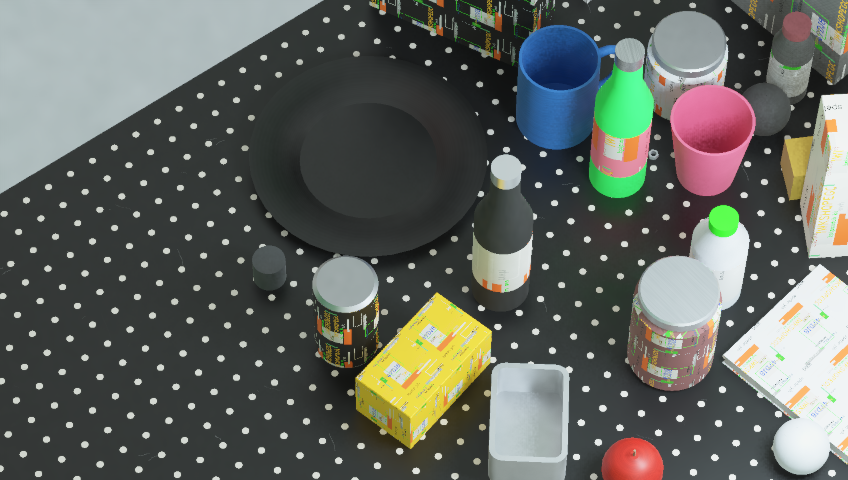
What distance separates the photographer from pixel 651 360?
327.9 cm

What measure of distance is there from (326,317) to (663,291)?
13.26 inches

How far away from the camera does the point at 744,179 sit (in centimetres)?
345.8

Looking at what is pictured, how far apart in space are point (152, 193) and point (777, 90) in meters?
0.671

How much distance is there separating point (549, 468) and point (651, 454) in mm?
102

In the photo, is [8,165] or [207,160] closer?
[207,160]

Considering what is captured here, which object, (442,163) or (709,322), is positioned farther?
(442,163)

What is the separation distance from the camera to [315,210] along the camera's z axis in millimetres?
3425

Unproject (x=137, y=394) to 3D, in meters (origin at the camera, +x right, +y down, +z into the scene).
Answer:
(-0.292, 0.157, 3.319)

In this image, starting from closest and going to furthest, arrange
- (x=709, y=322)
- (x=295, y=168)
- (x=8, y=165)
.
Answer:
(x=709, y=322) → (x=295, y=168) → (x=8, y=165)

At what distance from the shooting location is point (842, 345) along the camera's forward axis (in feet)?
10.942

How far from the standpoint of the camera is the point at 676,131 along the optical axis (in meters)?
3.371

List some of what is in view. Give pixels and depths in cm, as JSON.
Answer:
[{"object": "plate", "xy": [368, 156], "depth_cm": 346.6}, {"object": "cylinder", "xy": [269, 268], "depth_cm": 335.8}]

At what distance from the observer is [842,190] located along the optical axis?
329.6cm

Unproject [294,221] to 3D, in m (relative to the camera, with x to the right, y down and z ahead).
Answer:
(-0.136, -0.019, 3.412)

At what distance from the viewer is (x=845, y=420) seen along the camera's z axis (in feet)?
10.794

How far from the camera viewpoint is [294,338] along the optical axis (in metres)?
3.355

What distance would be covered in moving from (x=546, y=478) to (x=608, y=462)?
0.220ft
